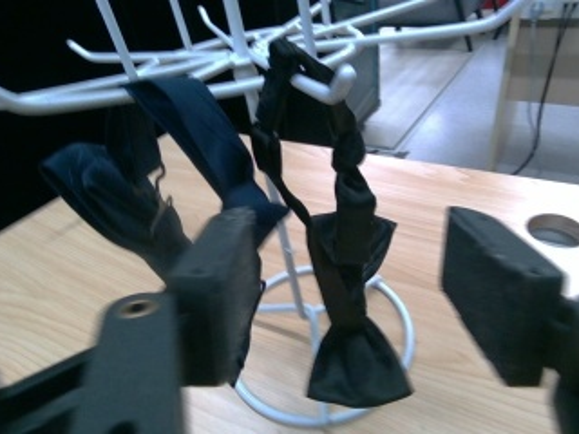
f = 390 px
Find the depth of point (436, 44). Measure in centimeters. 286.6
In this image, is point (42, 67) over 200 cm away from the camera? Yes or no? no
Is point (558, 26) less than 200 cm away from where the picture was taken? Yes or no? yes
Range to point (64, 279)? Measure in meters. 0.388
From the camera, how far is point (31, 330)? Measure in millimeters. 342
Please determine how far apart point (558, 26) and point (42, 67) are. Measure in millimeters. 1376
